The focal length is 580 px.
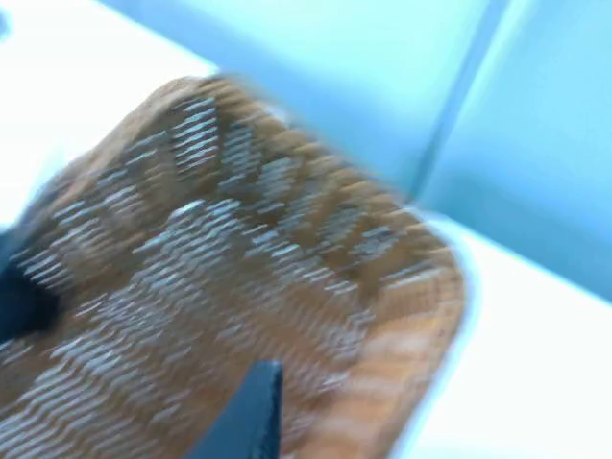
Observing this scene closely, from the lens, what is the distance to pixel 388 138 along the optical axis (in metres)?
0.599

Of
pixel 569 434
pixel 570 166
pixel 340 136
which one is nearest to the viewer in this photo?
pixel 569 434

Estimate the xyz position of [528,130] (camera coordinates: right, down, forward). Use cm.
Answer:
(19.6, -8.7, 52.2)

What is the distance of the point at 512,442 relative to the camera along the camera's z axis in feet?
1.413

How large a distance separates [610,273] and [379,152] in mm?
249

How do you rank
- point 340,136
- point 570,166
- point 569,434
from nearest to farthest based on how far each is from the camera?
point 569,434 → point 570,166 → point 340,136

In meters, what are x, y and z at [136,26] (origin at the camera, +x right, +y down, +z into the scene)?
(-0.187, -0.225, 0.661)

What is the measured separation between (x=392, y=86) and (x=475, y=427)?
12.53 inches

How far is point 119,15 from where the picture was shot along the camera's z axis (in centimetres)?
67.2

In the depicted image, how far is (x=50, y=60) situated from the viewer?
608mm

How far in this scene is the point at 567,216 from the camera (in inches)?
21.49

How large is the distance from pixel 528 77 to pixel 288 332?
296 millimetres

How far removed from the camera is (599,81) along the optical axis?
475mm

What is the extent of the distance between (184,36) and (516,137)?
0.380 metres

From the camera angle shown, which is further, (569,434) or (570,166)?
(570,166)

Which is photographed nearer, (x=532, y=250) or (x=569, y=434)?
(x=569, y=434)

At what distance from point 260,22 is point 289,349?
1.189ft

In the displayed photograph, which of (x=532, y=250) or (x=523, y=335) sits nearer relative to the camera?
(x=523, y=335)

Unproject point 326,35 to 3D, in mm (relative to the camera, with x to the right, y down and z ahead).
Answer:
(20, -190, 580)

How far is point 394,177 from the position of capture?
62.0cm

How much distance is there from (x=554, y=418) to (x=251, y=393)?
41.5cm

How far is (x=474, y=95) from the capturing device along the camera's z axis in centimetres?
53.3

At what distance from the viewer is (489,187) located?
57.0 cm
